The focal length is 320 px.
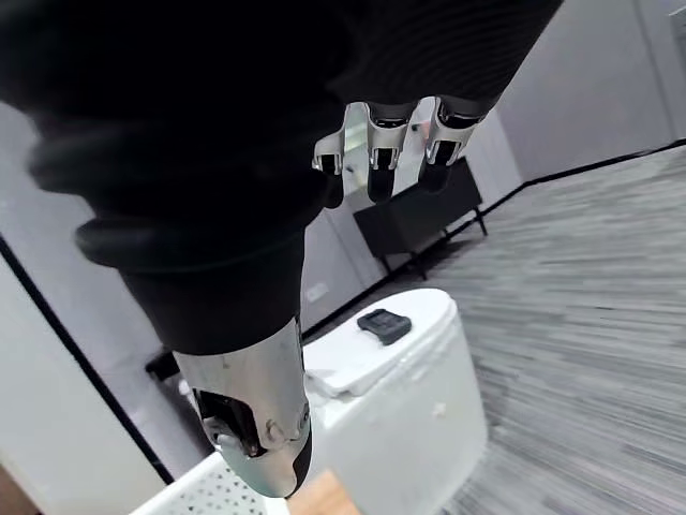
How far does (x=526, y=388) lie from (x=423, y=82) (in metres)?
1.145

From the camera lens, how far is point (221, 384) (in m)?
0.070

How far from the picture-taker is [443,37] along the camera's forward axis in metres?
0.064

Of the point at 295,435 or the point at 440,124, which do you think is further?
the point at 440,124

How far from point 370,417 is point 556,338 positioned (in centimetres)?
78.0

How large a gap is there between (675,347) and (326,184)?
48.61 inches

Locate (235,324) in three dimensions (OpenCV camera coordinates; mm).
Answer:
(-20, 11, 65)

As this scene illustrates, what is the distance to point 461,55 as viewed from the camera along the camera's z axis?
0.228ft

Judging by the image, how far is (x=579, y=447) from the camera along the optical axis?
768mm

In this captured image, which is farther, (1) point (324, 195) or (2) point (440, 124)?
(2) point (440, 124)

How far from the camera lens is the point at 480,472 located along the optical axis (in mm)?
825

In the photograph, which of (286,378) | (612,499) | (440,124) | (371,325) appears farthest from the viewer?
(371,325)

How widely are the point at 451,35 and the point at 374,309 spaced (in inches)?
40.66

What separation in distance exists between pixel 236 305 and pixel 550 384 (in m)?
1.159

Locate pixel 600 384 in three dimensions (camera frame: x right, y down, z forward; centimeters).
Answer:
(72.8, 31.3, 87.9)

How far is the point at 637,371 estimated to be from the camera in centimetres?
85.7

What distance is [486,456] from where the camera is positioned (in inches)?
33.73

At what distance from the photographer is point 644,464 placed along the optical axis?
66.9 cm

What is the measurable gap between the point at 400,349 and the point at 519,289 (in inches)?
40.16

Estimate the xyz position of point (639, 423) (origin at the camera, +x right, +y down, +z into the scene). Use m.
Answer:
(0.717, 0.360, 0.748)

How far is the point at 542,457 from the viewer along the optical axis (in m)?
0.788

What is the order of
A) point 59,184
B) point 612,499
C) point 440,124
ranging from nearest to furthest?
point 59,184 < point 440,124 < point 612,499

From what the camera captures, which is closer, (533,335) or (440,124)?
(440,124)
